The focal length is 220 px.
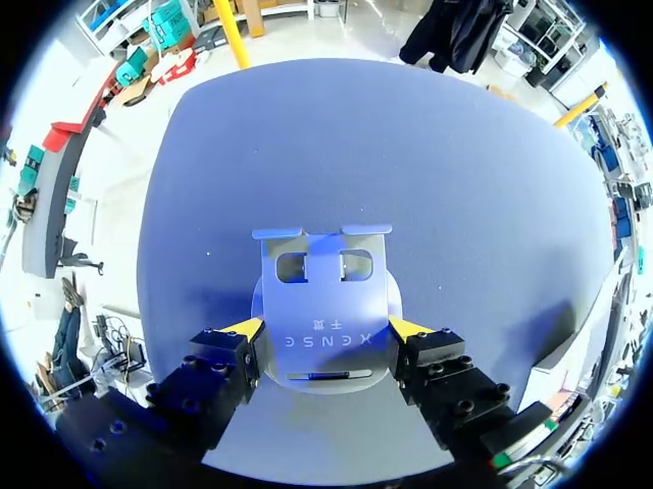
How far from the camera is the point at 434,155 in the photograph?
0.192m

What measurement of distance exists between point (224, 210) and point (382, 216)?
0.141 meters

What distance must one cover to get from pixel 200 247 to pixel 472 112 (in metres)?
0.361

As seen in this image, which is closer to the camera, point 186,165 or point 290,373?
point 290,373

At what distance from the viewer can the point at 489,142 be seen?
0.649 ft

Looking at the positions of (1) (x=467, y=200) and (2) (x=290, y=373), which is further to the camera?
(1) (x=467, y=200)

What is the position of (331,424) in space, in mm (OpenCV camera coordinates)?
(3, 183, 154)

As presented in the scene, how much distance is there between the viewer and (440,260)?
177 mm

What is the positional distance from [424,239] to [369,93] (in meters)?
0.173

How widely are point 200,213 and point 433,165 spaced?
23.3 centimetres

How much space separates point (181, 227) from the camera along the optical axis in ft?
0.579

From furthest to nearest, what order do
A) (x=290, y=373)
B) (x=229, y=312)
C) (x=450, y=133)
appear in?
(x=450, y=133)
(x=229, y=312)
(x=290, y=373)

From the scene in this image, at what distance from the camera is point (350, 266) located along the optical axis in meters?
0.103

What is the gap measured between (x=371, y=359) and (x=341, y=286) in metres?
0.041

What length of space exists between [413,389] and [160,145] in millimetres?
325

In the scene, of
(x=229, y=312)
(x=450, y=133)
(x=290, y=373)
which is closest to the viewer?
(x=290, y=373)

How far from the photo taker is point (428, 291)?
0.569 ft

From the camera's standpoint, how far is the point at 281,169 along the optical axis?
0.186 metres

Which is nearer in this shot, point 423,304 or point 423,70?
point 423,304

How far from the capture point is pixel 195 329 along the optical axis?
0.536ft

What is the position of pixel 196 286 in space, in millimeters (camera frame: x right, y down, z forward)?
(-122, 44, 169)

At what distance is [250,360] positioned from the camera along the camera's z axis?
77 millimetres

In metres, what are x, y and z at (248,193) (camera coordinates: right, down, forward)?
(-0.072, -0.042, 0.182)
